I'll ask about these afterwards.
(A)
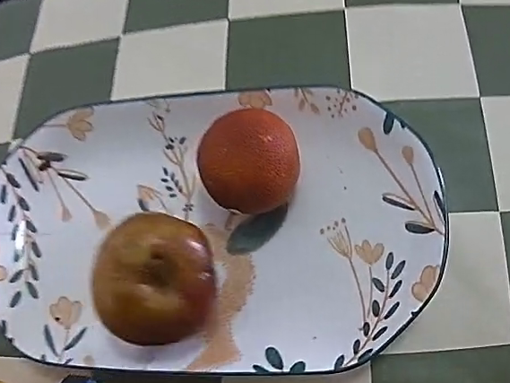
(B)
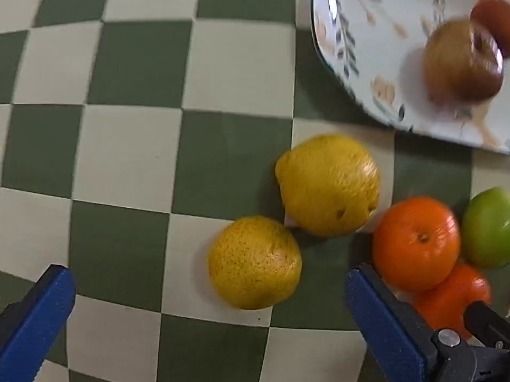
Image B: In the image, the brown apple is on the right.
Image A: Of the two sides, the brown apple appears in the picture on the left.
